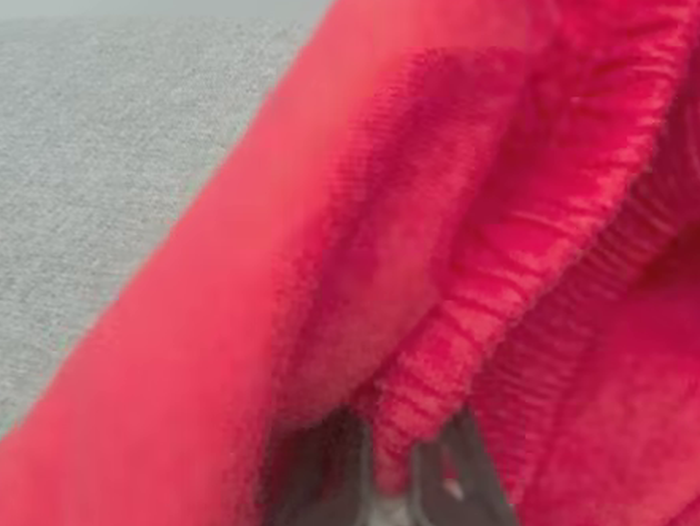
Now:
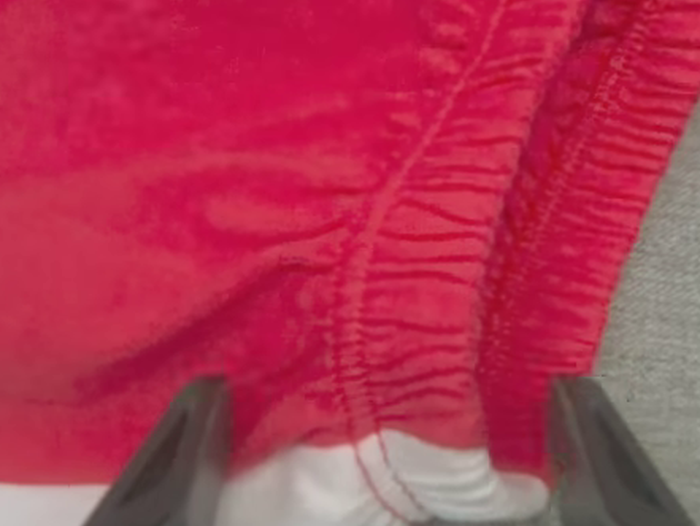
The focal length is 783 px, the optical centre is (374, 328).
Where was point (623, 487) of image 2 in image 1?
on the gripper
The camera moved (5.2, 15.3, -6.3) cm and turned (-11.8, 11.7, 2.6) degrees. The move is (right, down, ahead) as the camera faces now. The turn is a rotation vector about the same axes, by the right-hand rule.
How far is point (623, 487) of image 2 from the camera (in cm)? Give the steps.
Same point in image 1: it moves with the camera, so can't triangulate
Depth ≈ 8.5 cm
